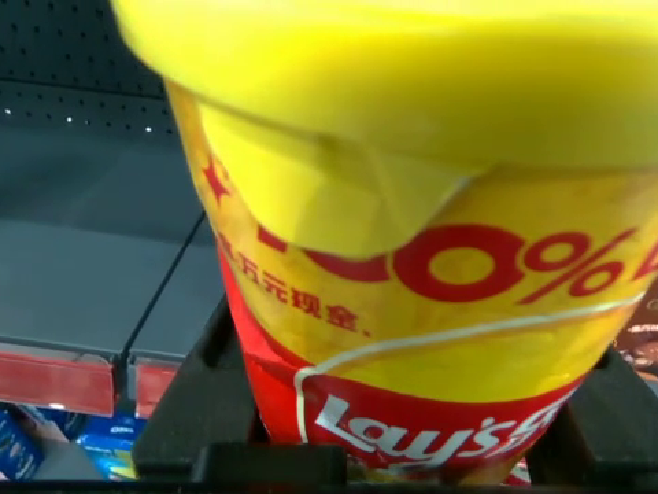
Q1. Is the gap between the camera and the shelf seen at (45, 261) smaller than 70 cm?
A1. yes

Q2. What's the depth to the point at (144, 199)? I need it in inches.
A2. 16.8 in.

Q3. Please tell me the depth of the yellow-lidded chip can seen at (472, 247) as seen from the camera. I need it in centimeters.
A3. It's 4.3 cm away.

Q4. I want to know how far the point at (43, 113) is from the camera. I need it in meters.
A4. Looks like 0.504 m.

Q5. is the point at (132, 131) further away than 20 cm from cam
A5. yes

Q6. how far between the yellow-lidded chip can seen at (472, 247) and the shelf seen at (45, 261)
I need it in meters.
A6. Just about 0.409 m.

